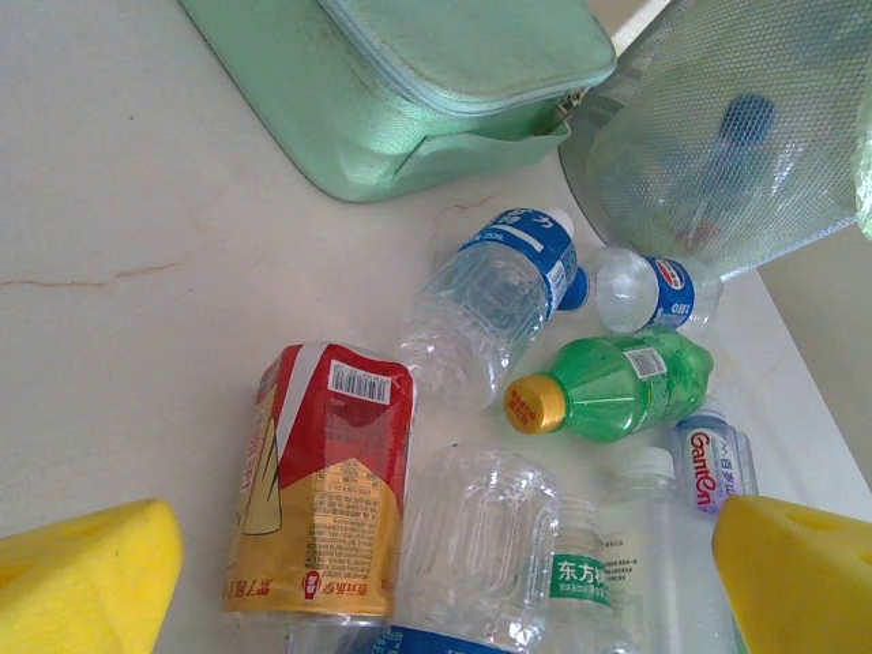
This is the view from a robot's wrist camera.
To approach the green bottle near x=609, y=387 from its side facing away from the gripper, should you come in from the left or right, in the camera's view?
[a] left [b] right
[b]
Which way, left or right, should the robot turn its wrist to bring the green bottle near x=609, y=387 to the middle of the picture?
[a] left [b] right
[b]
